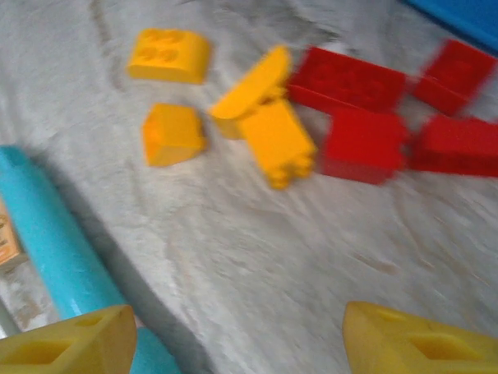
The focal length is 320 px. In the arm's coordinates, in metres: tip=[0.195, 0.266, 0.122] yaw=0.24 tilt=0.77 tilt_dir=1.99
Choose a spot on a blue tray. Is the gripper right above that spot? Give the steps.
Blue tray: pixel (475, 18)
Going straight down, the gripper lands at: (269, 309)
Error right in the picture ≈ 0.126 m
Error up in the picture ≈ 0.154 m
Picture right, in the arm's axes = (cos(yaw), sin(yaw)) = (cos(0.24), sin(0.24)) = (0.971, 0.238)
Picture up, in the arm's axes = (-sin(yaw), cos(yaw)) = (-0.238, 0.971)
Move = error right · picture right + error up · picture up = 0.126 · (0.971, 0.238) + 0.154 · (-0.238, 0.971) = (0.086, 0.180) m
New position = tip + move = (0.195, 0.266) + (0.086, 0.180) = (0.281, 0.446) m
Length of the move = √(0.086² + 0.180²) = 0.199 m
Lined up (within 0.02 m)? 0.199 ≥ 0.02, so no
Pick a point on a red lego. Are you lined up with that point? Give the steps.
Red lego: pixel (451, 80)
Going straight down, the gripper lands at: (269, 309)
Error right in the picture ≈ 0.114 m
Error up in the picture ≈ 0.125 m
Picture right, in the arm's axes = (cos(yaw), sin(yaw)) = (cos(0.24), sin(0.24)) = (0.971, 0.238)
Picture up, in the arm's axes = (-sin(yaw), cos(yaw)) = (-0.238, 0.971)
Move = error right · picture right + error up · picture up = 0.114 · (0.971, 0.238) + 0.125 · (-0.238, 0.971) = (0.081, 0.149) m
New position = tip + move = (0.195, 0.266) + (0.081, 0.149) = (0.276, 0.415) m
Length of the move = √(0.081² + 0.149²) = 0.170 m
Lined up (within 0.02 m)? 0.170 ≥ 0.02, so no
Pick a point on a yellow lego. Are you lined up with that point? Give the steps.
Yellow lego: pixel (173, 55)
Going straight down, the gripper lands at: (269, 309)
Error right in the picture ≈ -0.057 m
Error up in the picture ≈ 0.170 m
Picture right, in the arm's axes = (cos(yaw), sin(yaw)) = (cos(0.24), sin(0.24)) = (0.971, 0.238)
Picture up, in the arm's axes = (-sin(yaw), cos(yaw)) = (-0.238, 0.971)
Move = error right · picture right + error up · picture up = -0.057 · (0.971, 0.238) + 0.170 · (-0.238, 0.971) = (-0.096, 0.152) m
New position = tip + move = (0.195, 0.266) + (-0.096, 0.152) = (0.099, 0.418) m
Length of the move = √((-0.096)² + 0.152²) = 0.180 m
Lined up (within 0.02 m)? 0.180 ≥ 0.02, so no
